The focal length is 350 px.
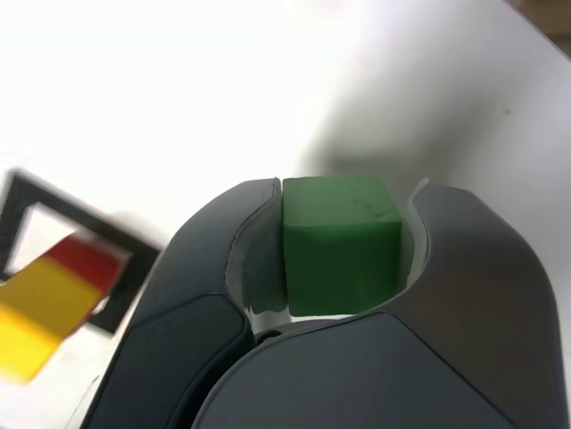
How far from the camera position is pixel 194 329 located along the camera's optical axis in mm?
68

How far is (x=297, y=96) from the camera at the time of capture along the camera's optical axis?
0.641ft

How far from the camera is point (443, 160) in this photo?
0.208 metres

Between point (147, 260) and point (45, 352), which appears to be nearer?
point (45, 352)

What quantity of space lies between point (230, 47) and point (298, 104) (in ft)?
0.154

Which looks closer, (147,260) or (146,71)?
(146,71)

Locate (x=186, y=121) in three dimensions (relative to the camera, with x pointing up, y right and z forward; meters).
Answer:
(0.054, -0.056, 0.203)

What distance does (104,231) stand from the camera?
0.772 ft

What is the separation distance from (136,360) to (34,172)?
0.211m

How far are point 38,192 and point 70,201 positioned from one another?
2.1cm

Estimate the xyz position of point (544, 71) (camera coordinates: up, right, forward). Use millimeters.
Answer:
(77, 141, 186)

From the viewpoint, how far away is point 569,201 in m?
0.216

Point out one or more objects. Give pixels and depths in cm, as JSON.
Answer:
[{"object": "green cube", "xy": [340, 243], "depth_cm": 10.7}, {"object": "red cube", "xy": [87, 262], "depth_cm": 22.8}, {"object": "yellow cube", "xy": [37, 308], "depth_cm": 17.7}]

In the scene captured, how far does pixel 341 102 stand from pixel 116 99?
12.9cm

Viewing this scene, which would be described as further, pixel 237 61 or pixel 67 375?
pixel 67 375

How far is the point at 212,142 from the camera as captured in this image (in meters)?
0.208

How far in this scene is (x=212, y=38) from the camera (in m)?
0.185

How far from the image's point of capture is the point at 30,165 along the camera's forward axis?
21.8 centimetres
